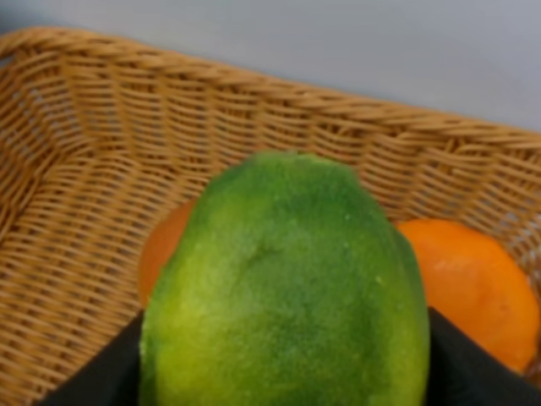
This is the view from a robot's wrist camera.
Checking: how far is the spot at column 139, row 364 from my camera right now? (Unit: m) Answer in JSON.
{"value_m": 0.097}
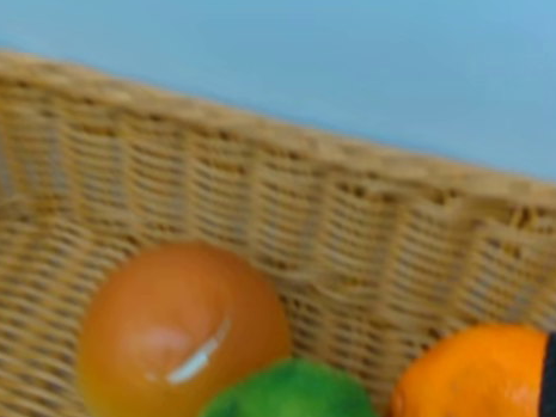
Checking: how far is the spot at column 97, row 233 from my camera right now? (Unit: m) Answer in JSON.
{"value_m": 0.347}
